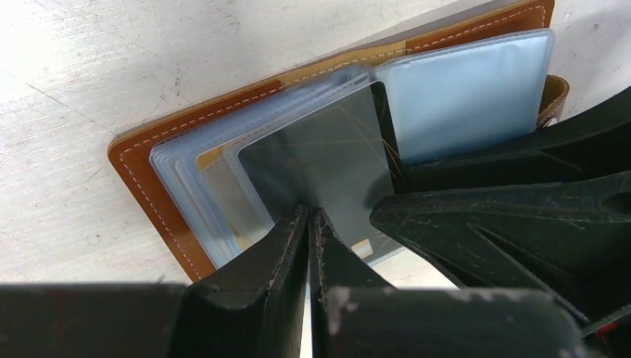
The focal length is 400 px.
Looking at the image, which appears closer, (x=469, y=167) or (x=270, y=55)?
(x=270, y=55)

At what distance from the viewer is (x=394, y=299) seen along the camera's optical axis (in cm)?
3.2

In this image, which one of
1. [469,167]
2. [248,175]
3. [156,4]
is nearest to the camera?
[156,4]

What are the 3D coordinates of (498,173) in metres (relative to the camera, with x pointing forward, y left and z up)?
(0.153, -0.071, 0.002)

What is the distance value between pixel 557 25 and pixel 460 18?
2.02 inches

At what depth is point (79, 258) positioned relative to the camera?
14.5 cm

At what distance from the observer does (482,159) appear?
153mm

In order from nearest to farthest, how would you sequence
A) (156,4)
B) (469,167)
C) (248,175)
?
(156,4)
(248,175)
(469,167)

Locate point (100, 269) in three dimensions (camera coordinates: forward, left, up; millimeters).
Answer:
(151, 80, -34)

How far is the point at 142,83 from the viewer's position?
11.6cm

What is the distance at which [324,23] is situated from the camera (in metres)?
0.125

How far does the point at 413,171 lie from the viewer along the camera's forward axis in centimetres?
16.0

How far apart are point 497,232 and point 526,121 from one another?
0.051 meters

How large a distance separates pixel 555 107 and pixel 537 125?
0.045ft

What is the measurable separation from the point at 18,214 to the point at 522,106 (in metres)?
0.179

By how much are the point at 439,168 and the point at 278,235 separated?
3.10 inches

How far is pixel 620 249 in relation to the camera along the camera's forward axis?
0.399ft

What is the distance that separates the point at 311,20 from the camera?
12.3 centimetres

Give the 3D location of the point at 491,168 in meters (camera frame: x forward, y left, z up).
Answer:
(0.153, -0.068, 0.004)

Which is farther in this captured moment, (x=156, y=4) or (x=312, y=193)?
(x=312, y=193)

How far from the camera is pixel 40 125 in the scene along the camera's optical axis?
11.3cm

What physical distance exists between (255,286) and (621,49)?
0.676 feet

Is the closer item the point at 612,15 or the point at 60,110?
the point at 60,110
